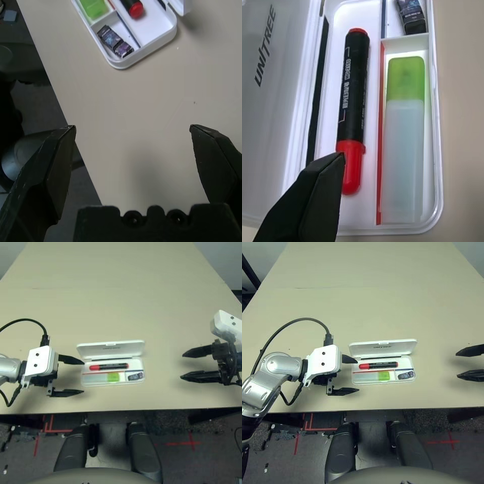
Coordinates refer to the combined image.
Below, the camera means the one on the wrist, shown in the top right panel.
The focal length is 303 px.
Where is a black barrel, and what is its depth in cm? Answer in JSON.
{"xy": [351, 110], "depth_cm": 20.5}
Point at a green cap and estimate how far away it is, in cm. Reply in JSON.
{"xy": [406, 79], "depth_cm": 21.5}
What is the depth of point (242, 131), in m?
0.14
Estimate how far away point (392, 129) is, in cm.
20.4
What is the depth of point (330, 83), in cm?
22.8
